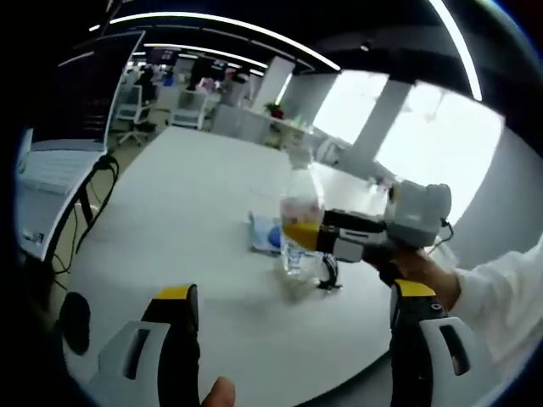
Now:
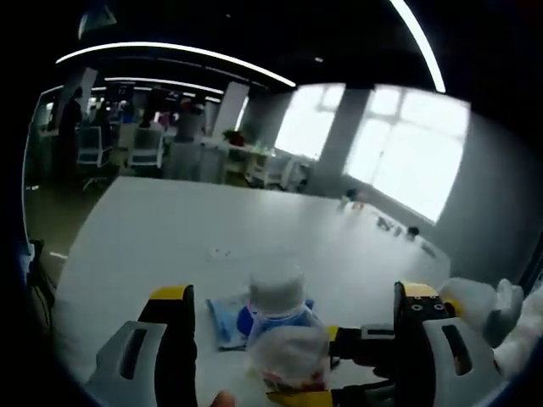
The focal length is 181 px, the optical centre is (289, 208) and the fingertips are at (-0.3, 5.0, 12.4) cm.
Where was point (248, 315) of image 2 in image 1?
[278, 233]
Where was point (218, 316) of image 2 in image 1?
[256, 227]
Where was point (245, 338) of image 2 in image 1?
[273, 247]
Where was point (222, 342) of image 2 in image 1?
[255, 244]
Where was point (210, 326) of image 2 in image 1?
[247, 235]
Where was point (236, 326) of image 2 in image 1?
[267, 237]
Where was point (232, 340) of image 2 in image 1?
[263, 244]
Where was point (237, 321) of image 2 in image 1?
[269, 235]
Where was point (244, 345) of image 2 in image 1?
[272, 251]
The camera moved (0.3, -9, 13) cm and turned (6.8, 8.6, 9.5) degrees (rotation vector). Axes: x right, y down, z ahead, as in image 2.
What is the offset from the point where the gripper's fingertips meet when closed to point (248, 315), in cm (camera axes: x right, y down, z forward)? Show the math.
Same point in image 1: (278, 233)
Lens distortion: too large to triangulate
Depth by eye ~ 29.9 cm
Right of the camera ~ -8.0 cm
Down from the camera ~ 20.7 cm
From the fingertips = (right, down, depth) - fingertips = (-8.0, 20.7, 29.9) - (-0.3, 5.0, 12.4) = (-7.7, 15.7, 17.5) cm
Is that point where the fingertips would close? no
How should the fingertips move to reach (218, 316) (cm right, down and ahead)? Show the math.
Same point in image 1: (256, 227)
Lens distortion: too large to triangulate
Depth by eye ~ 26.9 cm
Right of the camera ~ -13.0 cm
Down from the camera ~ 19.8 cm
From the fingertips = (right, down, depth) - fingertips = (-13.0, 19.8, 26.9) - (-0.3, 5.0, 12.4) = (-12.7, 14.8, 14.5) cm
Is that point where the fingertips would close? no
